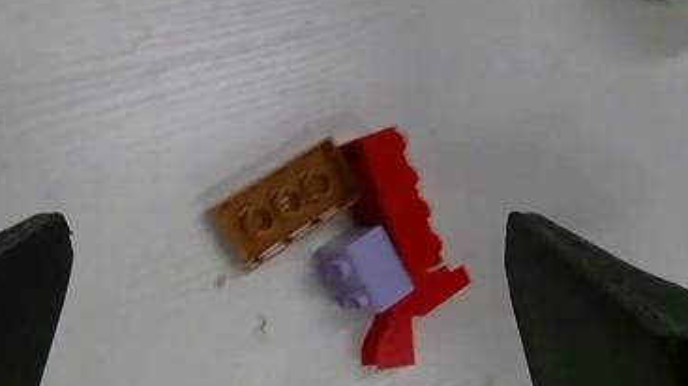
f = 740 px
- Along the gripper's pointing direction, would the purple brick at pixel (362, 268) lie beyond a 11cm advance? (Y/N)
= N
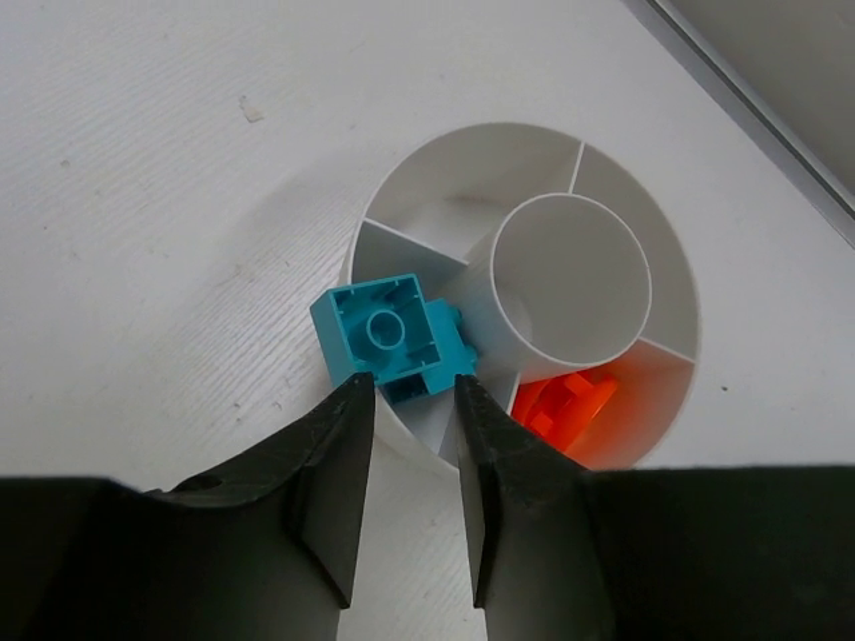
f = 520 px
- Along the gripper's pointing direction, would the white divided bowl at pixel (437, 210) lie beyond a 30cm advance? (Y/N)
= N
